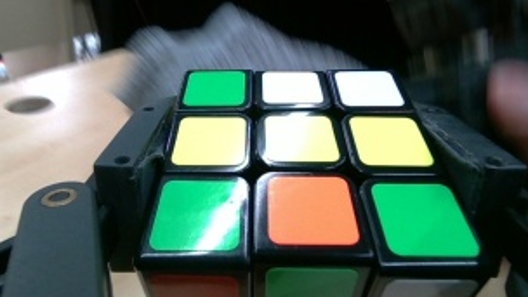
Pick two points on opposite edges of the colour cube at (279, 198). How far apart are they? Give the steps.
Actual span: about 6.5 cm
Edge pixels: (129, 198), (457, 198)
Span in the image = 457 - 129 = 328 px
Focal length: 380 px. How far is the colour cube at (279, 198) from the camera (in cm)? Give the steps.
Distance from the camera = focal length * actual span / span in the image = 380 * 6.5 / 328 = 7.5 cm
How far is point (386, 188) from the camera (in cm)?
7.6
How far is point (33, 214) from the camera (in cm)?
6.6
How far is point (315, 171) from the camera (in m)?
0.08
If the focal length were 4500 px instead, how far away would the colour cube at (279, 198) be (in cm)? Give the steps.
Distance from the camera = focal length * actual span / span in the image = 4500 * 6.5 / 328 = 89.2 cm
